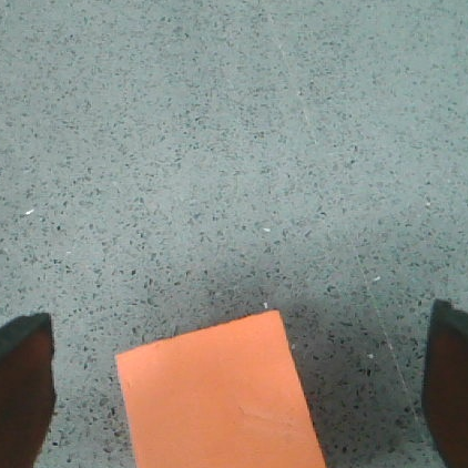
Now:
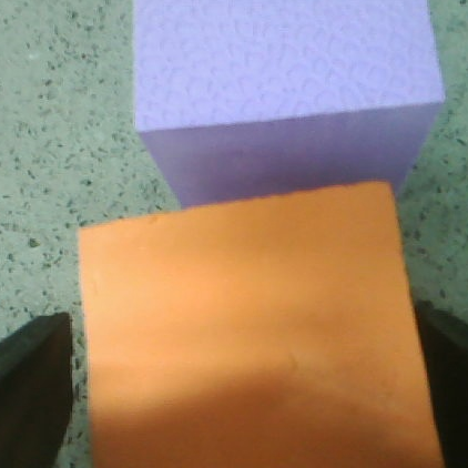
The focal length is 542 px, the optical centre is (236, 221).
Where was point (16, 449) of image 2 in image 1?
on the gripper
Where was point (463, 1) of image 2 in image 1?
out of view
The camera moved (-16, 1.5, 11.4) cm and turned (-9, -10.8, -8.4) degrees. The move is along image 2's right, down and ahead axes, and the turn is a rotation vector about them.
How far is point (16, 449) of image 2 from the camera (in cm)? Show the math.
Match in image 1: it moves with the camera, so can't triangulate
Estimated depth ≈ 8.4 cm
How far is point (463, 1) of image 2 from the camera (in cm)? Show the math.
Match in image 1: out of view, so can't triangulate
Estimated depth ≈ 17.6 cm
